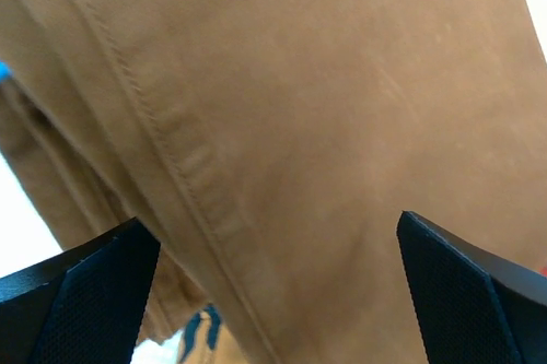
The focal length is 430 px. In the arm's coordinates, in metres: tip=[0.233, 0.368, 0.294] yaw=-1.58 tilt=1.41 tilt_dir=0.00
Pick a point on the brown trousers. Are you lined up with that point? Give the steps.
Brown trousers: pixel (291, 69)
Where the gripper would land if lowered straight down: (280, 218)
Offset right in the image ≈ 0.006 m
Offset up in the image ≈ 0.035 m
Image right, in the arm's axes = (cos(yaw), sin(yaw)) = (cos(-1.58), sin(-1.58)) = (-0.009, -1.000)
Image up, in the arm's axes = (-sin(yaw), cos(yaw)) = (1.000, -0.009)
Move = offset right × image right + offset up × image up = 0.006 × (-0.009, -1.000) + 0.035 × (1.000, -0.009) = (0.035, -0.006) m
Goal = tip + move = (0.233, 0.368) + (0.035, -0.006) = (0.268, 0.362) m
Length of the move = √(0.035² + (-0.006)²) = 0.036 m
Lined up (within 0.02 m)? 0.036 ≥ 0.02, so no
